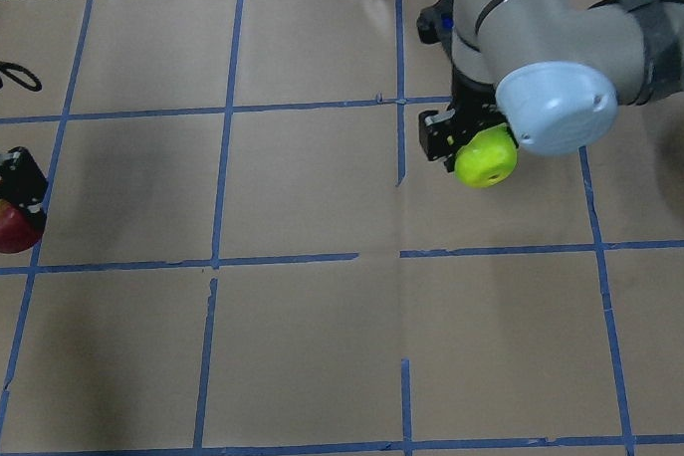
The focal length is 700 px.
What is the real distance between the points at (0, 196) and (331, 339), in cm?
39.5
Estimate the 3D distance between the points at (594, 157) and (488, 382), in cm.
34.5
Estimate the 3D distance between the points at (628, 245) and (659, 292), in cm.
7.0
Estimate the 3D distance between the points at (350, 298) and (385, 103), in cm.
29.8
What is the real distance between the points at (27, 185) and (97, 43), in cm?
41.4
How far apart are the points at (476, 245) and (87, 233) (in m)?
0.51
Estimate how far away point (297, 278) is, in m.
0.88
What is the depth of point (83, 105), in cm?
100.4
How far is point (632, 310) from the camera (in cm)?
83.4
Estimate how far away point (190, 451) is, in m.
0.80
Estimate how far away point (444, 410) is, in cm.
79.8
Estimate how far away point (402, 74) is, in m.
1.00
